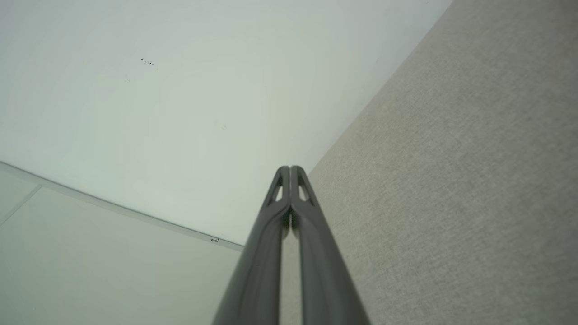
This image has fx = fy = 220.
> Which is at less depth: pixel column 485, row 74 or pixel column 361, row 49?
Pixel column 485, row 74
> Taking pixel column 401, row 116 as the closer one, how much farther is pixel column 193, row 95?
35.1 centimetres
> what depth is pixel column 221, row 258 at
105.0 centimetres
